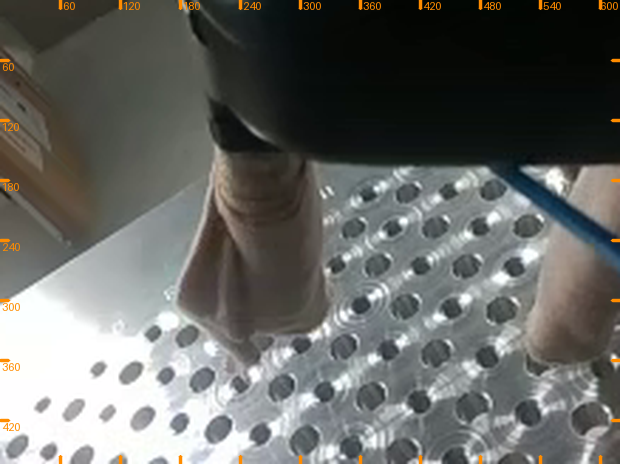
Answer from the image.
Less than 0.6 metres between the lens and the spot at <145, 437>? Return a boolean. True
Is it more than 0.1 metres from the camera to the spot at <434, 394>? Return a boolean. True
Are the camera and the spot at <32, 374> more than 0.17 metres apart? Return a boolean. True
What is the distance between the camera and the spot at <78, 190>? 1.635 metres.
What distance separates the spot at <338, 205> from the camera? 0.273 metres.
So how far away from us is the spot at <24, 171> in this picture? 1.465 metres.
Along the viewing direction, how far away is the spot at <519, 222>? 0.232 metres.
